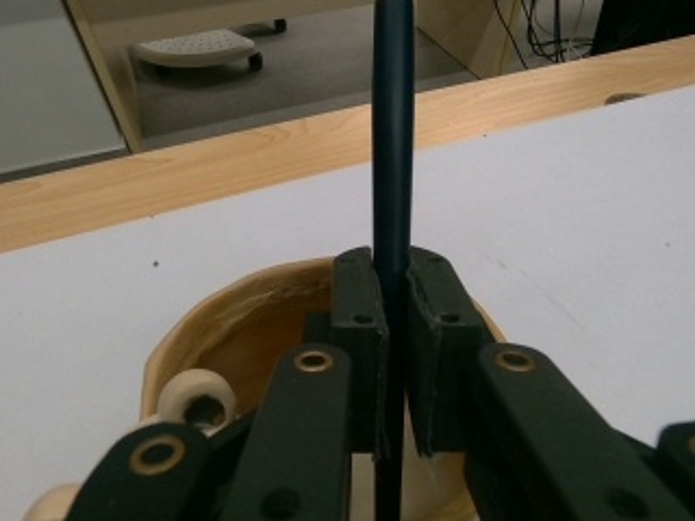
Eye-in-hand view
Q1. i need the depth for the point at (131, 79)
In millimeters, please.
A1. roughly 1538 mm

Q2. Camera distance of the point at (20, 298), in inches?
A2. roughly 8.3 in

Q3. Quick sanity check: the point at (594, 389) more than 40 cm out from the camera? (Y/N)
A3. N

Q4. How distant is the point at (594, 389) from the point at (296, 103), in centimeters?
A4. roughly 147.1 cm

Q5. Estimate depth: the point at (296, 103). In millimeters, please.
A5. roughly 1514 mm

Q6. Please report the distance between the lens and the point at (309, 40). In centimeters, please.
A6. roughly 183.9 cm

